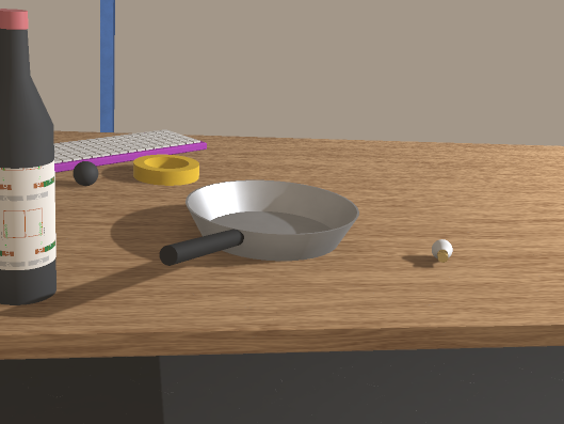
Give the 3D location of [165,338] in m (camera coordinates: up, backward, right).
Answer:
(-0.129, -0.791, -0.119)

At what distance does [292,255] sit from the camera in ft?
3.24

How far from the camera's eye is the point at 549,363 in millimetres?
2711

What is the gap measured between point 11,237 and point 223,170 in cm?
62.6

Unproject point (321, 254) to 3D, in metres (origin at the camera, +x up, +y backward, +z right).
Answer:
(-0.056, -1.016, 0.052)

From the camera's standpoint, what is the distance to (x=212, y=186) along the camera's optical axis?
44.71 inches

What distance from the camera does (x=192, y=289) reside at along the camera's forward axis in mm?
887

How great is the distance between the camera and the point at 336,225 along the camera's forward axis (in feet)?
3.63

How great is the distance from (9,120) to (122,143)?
0.69 metres

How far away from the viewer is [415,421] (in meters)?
2.30

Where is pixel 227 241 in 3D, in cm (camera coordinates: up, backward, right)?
(-3.6, -91.9, -6.5)

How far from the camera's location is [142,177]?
1278 millimetres

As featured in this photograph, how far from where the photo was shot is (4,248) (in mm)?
796

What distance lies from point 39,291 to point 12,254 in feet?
0.17

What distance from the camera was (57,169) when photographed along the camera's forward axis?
4.240ft
